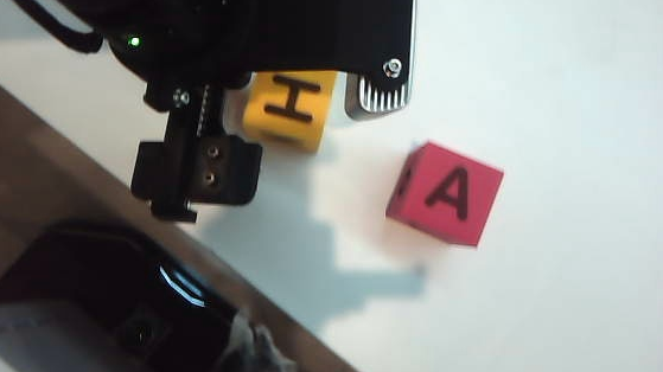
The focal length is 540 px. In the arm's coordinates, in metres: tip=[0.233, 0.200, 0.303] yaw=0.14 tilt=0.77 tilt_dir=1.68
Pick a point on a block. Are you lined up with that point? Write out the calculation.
Block: pixel (445, 191)
Spot straight below the gripper: (281, 279)
Offset right in the image ≈ 0.099 m
Offset up in the image ≈ 0.056 m
Image right, in the arm's axes = (cos(yaw), sin(yaw)) = (cos(0.14), sin(0.14)) = (0.990, 0.140)
Image up, in the arm's axes = (-sin(yaw), cos(yaw)) = (-0.140, 0.990)
Move = offset right × image right + offset up × image up = 0.099 × (0.990, 0.140) + 0.056 × (-0.140, 0.990) = (0.090, 0.069) m
Goal = tip + move = (0.233, 0.200) + (0.090, 0.069) = (0.323, 0.269) m
Length of the move = √(0.090² + 0.069²) = 0.113 m
Lined up (within 0.02 m)? 0.113 ≥ 0.02, so no
